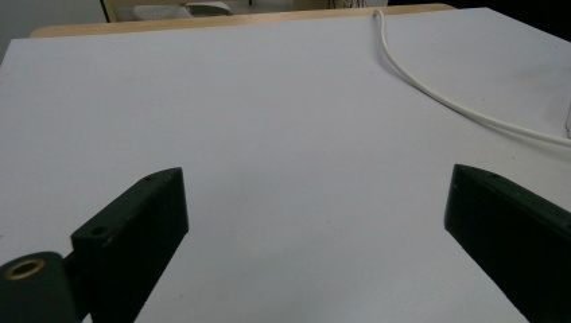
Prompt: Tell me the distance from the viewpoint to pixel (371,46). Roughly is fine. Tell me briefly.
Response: Close to 419 mm.

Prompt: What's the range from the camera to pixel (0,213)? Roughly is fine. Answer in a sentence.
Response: Its depth is about 188 mm.

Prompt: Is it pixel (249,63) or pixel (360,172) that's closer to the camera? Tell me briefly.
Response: Looks like pixel (360,172).

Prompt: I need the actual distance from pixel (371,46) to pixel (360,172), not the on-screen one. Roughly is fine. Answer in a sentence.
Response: I get 260 mm.

